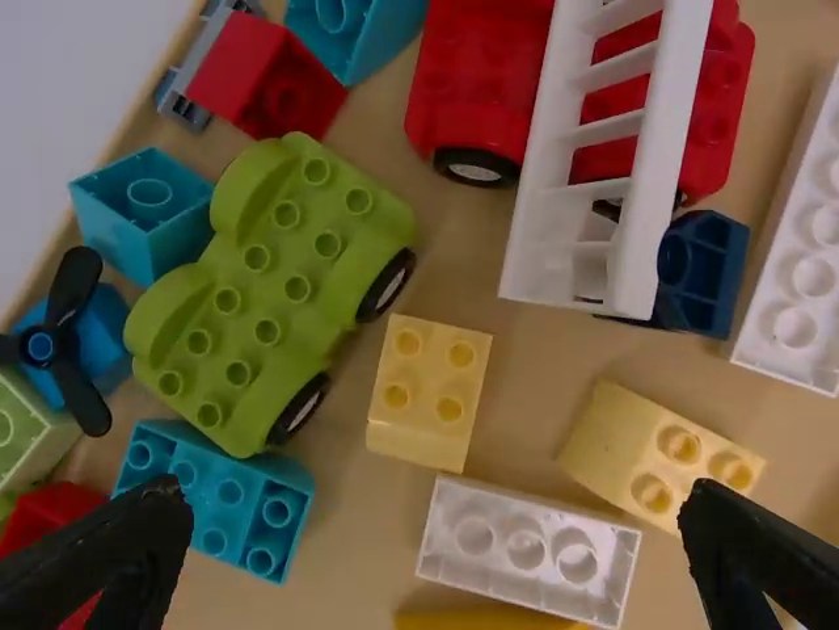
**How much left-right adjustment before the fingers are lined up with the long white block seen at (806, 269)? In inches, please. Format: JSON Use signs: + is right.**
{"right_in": 4.5}

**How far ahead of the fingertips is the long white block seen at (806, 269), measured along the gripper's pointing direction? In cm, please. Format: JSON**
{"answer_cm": 7.4}

